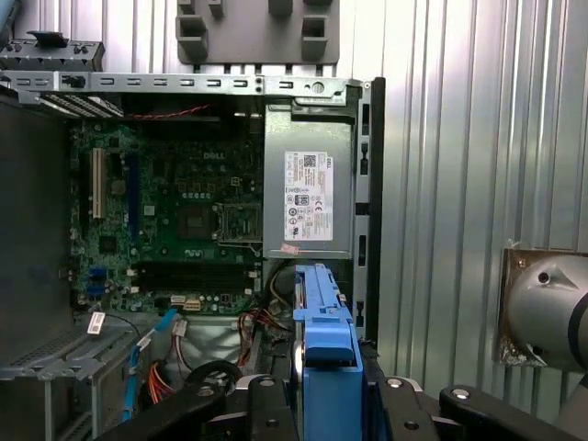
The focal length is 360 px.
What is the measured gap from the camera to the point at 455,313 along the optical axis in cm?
48.9

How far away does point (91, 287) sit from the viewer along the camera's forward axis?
0.46m

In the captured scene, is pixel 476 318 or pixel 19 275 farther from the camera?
pixel 476 318

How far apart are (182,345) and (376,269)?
0.971ft

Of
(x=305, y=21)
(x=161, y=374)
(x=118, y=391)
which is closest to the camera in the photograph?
(x=118, y=391)

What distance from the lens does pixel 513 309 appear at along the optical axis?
0.47 m

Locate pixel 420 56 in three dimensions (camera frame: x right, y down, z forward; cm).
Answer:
(16.5, -22.0, 47.1)

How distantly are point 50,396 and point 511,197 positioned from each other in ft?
1.86

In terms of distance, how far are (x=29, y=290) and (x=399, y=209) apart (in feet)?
1.45

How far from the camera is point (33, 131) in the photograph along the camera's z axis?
1.282ft

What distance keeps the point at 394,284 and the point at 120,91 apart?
0.39 meters

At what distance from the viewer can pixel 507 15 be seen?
473 millimetres

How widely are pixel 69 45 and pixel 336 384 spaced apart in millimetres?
385

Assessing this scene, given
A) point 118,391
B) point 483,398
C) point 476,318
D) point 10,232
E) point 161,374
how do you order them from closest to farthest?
point 483,398 < point 10,232 < point 118,391 < point 161,374 < point 476,318

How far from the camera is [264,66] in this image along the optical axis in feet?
1.52

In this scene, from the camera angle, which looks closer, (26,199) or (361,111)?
(361,111)

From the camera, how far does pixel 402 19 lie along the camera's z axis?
470mm

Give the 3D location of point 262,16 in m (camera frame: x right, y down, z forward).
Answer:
(-0.040, -0.264, 0.456)

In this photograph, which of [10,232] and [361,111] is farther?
[10,232]

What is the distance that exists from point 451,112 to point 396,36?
0.12 meters

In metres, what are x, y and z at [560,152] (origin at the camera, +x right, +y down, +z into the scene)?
(0.359, -0.097, 0.483)

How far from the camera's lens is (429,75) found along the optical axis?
1.550 ft

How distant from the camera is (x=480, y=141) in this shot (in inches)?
18.84
